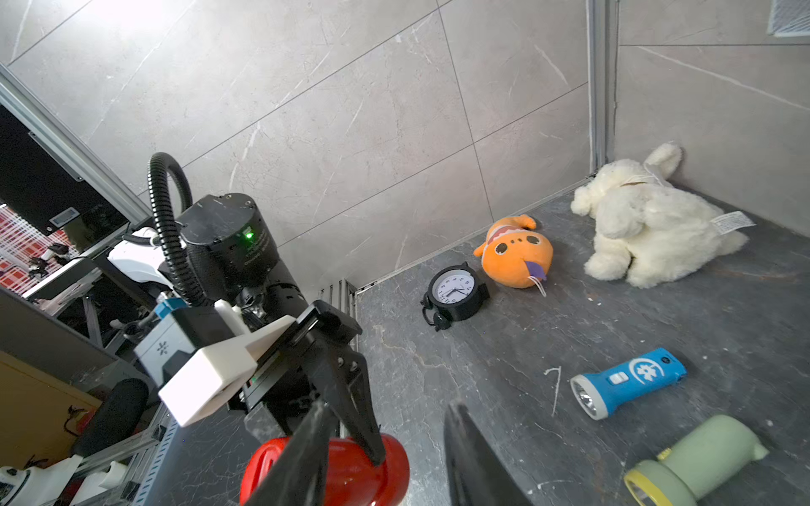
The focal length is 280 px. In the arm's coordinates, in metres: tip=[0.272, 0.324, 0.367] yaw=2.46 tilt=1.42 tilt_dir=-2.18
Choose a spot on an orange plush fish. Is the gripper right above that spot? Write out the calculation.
Orange plush fish: at (516, 254)
Going straight down, the gripper lands: below the picture
Offset right in the picture ≈ 0.120 m
Offset up in the picture ≈ 0.344 m
Picture right, in the arm's axes = (cos(yaw), sin(yaw)) = (cos(2.46), sin(2.46)) = (-0.777, 0.630)
Picture up, in the arm's axes = (-sin(yaw), cos(yaw)) = (-0.630, -0.777)
Move = offset right × picture right + offset up × picture up = 0.120 × (-0.777, 0.630) + 0.344 × (-0.630, -0.777) = (-0.310, -0.192) m
Target = tip + move = (0.272, 0.324) + (-0.310, -0.192) = (-0.038, 0.132) m
Distance to move = √((-0.310)² + (-0.192)²) = 0.365 m
Lined up (within 0.02 m)? 0.365 ≥ 0.02, so no
